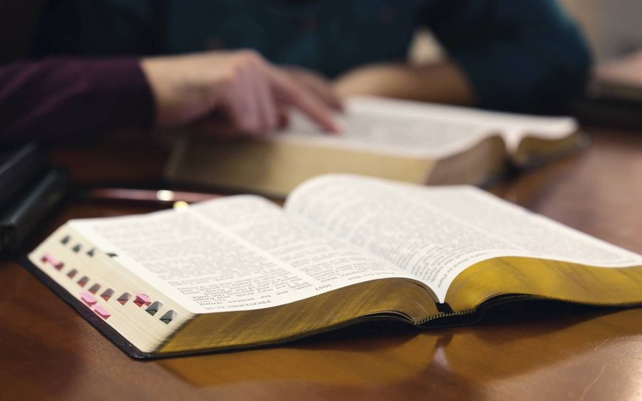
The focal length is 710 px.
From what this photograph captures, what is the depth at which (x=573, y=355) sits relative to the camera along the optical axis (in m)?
0.46

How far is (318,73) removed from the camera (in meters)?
1.49

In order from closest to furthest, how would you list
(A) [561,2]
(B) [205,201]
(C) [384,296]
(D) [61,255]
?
(C) [384,296] < (D) [61,255] < (B) [205,201] < (A) [561,2]

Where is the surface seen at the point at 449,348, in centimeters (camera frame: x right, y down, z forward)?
(8, 10, 46)

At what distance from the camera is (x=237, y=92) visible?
89cm

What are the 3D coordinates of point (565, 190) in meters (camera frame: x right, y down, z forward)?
(0.30, -0.01, 0.88)

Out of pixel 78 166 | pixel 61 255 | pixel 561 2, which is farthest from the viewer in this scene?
pixel 561 2

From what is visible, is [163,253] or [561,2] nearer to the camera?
[163,253]

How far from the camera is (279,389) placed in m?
0.40

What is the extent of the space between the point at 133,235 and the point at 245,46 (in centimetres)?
88

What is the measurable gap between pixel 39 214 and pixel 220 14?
2.51 ft

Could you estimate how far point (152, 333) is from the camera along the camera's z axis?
43 centimetres

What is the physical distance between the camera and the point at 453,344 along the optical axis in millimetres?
466

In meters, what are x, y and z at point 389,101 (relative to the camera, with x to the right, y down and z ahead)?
(0.12, -0.18, 1.28)

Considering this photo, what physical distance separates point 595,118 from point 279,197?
2.57 ft

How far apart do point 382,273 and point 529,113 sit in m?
1.05

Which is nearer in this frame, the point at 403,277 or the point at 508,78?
the point at 403,277

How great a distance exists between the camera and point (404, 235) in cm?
57

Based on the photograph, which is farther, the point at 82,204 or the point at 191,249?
the point at 82,204

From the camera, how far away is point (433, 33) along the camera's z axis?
1.63 m

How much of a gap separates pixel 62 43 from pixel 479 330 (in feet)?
3.33

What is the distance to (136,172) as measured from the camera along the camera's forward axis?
897 millimetres

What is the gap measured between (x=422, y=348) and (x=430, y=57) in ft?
7.57
